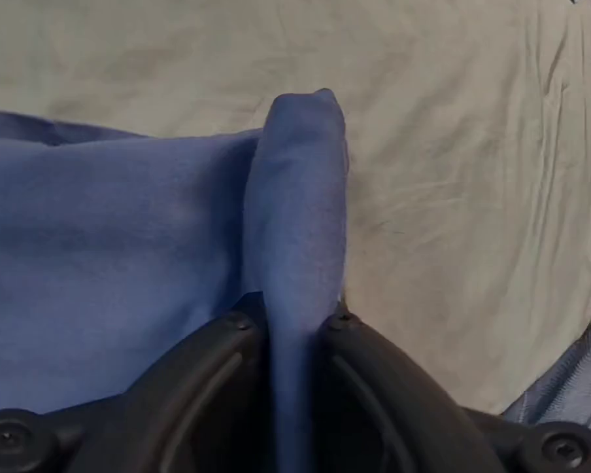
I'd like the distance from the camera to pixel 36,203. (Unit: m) Approximately 0.131 m.
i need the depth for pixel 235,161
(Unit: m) Approximately 0.159 m.
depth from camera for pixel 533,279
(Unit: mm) Approximately 259 mm.
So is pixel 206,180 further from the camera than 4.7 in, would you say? Yes.
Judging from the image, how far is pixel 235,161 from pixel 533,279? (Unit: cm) Approximately 24.7 cm.
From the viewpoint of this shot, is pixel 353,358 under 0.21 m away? Yes.
